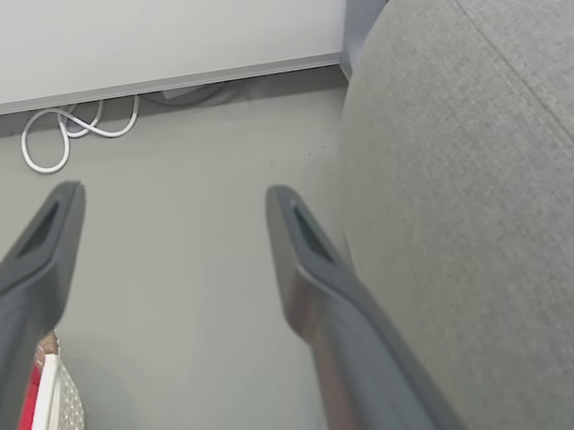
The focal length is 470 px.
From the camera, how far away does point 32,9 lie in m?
0.52

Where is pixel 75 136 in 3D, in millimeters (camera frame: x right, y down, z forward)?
(-332, -124, 676)

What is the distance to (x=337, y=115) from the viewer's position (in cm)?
70.7

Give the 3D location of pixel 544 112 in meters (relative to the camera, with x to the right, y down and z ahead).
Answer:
(0.101, -0.042, 0.206)

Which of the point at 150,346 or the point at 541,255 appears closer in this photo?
the point at 541,255

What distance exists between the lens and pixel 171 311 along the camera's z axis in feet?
1.65

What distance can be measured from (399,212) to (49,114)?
64.9 cm

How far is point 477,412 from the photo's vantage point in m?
0.22

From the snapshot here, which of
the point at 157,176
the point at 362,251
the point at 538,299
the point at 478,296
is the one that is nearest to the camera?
the point at 538,299

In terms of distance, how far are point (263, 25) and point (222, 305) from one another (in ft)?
1.22

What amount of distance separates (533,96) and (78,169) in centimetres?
58.6

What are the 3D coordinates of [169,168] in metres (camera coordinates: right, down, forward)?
(-0.167, -0.066, 0.639)

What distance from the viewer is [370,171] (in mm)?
333

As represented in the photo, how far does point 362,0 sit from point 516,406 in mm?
545

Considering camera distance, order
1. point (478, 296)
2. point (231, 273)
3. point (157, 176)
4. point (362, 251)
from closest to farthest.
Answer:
1. point (478, 296)
2. point (362, 251)
3. point (231, 273)
4. point (157, 176)

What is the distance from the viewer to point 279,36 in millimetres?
631

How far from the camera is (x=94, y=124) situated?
68.5 centimetres

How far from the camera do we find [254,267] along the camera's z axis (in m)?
0.54

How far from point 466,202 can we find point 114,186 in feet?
1.66

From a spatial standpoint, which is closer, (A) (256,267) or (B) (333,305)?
(B) (333,305)

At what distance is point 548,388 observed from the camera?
0.18m

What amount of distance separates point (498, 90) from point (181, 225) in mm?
424

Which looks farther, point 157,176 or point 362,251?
point 157,176
